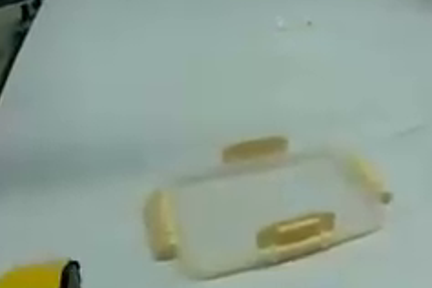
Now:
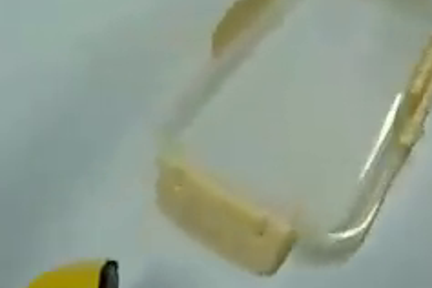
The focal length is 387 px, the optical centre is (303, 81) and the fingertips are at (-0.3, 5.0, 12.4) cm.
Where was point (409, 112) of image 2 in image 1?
[276, 240]
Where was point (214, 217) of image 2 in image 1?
[156, 223]
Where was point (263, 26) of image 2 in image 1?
[263, 164]
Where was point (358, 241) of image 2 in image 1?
[209, 277]
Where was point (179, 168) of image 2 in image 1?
[161, 196]
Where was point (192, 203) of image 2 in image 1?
[154, 213]
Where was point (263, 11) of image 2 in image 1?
[267, 156]
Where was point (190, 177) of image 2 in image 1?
[161, 202]
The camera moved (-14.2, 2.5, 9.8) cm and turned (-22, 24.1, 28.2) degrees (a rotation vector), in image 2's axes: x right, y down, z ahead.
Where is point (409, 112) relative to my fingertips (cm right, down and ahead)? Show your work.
Same point in image 1: (276, 240)
Lens distortion: large, but it has little effect on this depth
Corrected for the turn = (276, 240) rotated by (22, -24.1, -28.2) degrees = (159, 127)
Disparity in x = 159 − 409 = -250 px
Pixels from centre = 159 − 303 = -144 px
Depth = (focal length × move right − pixels from centre × move ahead) ÷ disparity = (387 × (-14.2) − (-144) × 9.8) ÷ (-250) = (-5495.4 − (-1411.2)) ÷ (-250) = -4084.2 ÷ (-250) = 16.3 cm
Right of the camera = (x − centre x) × depth ÷ focal length = (409 − 303) × 16.3 ÷ 387 = 4.5 cm
Down from the camera = (y − centre y) × depth ÷ focal length = (112 − 81) × 16.3 ÷ 387 = 1.3 cm
From the fingertips = (right, down, depth) − fingertips = (4.5, 1.3, 16.3) − (-0.3, 5.0, 12.4) = (4.8, -3.7, 3.9) cm
If I closed now, would that point be between the fingertips? no
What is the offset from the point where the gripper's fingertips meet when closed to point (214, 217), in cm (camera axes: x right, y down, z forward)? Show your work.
Same point in image 1: (156, 223)
Lens distortion: large, but it has little effect on this depth
Corrected for the turn = (156, 223) rotated by (22, -24.1, -28.2) degrees = (27, 188)
Disparity in x = 27 − 214 = -187 px
Pixels from centre = 27 − 303 = -276 px
Depth = (focal length × move right − pixels from centre × move ahead) ÷ disparity = (387 × (-14.2) − (-276) × 9.8) ÷ (-187) = (-5495.4 − (-2704.8)) ÷ (-187) = -2790.6 ÷ (-187) = 14.9 cm
Right of the camera ≈ -3.7 cm
Down from the camera ≈ 5.6 cm
From the fingertips = (right, down, depth) − fingertips = (-3.7, 5.6, 14.9) − (-0.3, 5.0, 12.4) = (-3.4, 0.6, 2.5) cm
If I closed now, would that point be between the fingertips? no
